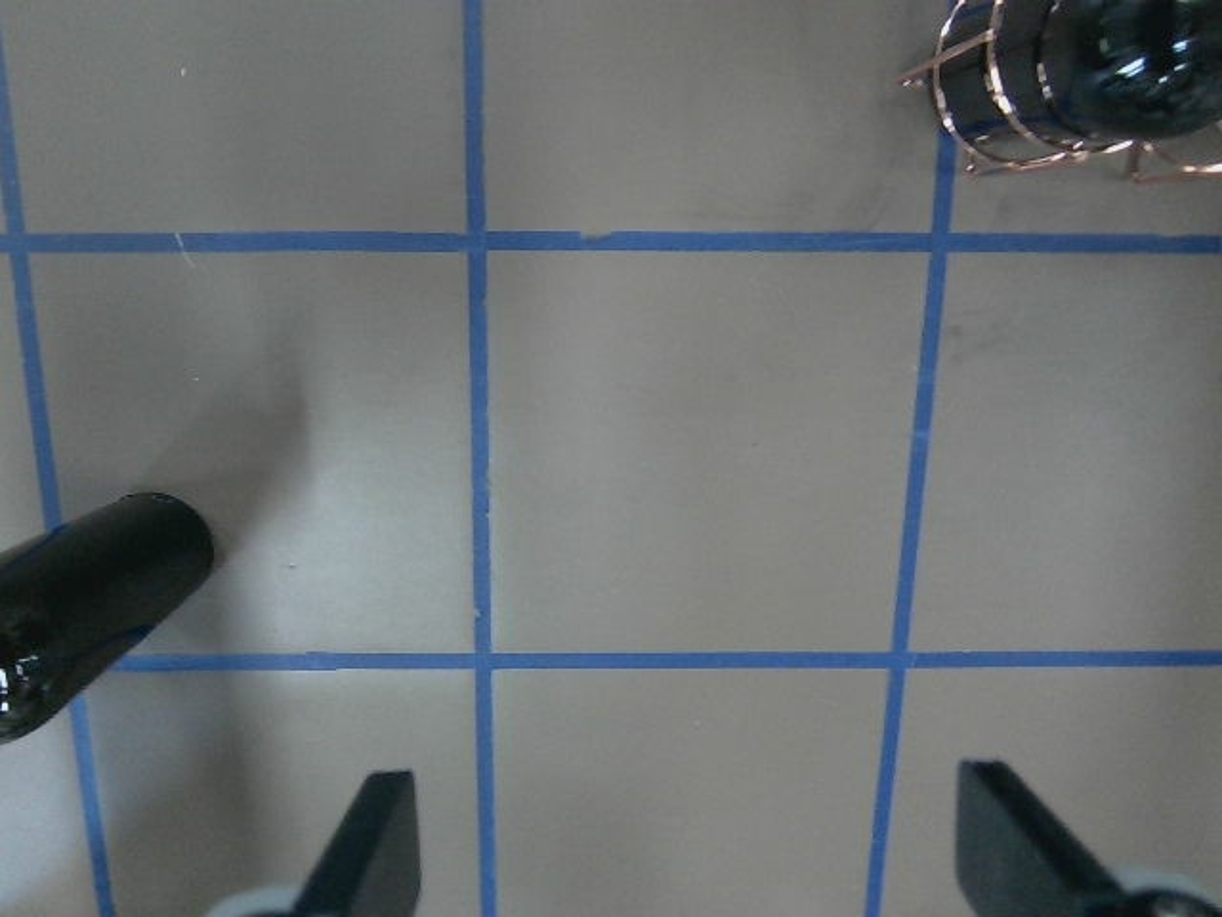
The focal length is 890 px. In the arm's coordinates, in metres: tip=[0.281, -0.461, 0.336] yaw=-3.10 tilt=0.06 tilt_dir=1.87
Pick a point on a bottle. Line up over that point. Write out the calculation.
Bottle: pixel (86, 587)
Spot straight below the gripper: (628, 462)
Error right in the picture ≈ -0.242 m
Error up in the picture ≈ -0.030 m
Picture right, in the arm's axes = (cos(yaw), sin(yaw)) = (cos(-3.10), sin(-3.10)) = (-0.999, -0.042)
Picture up, in the arm's axes = (-sin(yaw), cos(yaw)) = (0.042, -0.999)
Move = error right × picture right + error up × picture up = -0.242 × (-0.999, -0.042) + (-0.030) × (0.042, -0.999) = (0.240, 0.040) m
New position = tip + move = (0.281, -0.461) + (0.240, 0.040) = (0.521, -0.421) m
Length of the move = √(0.240² + 0.040²) = 0.243 m
Lined up to begin with (within 0.02 m)? 0.243 ≥ 0.02, so no
